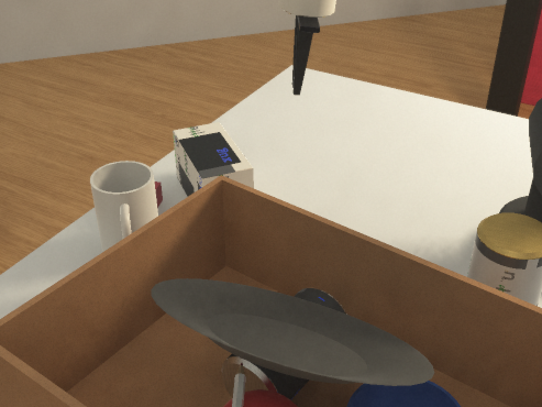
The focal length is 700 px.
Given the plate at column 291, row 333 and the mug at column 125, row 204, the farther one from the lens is the mug.
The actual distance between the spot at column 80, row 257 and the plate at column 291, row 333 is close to 34.6 centimeters.
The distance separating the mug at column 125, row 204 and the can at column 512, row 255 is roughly 40.7 centimeters.
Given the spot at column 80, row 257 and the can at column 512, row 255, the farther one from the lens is the spot at column 80, row 257.
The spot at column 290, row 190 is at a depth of 94.1 centimeters.
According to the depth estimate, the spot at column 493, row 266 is 66.9 centimeters from the camera.
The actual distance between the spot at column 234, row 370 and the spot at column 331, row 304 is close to 11.4 centimeters.
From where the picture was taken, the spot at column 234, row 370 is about 60.7 centimeters away.
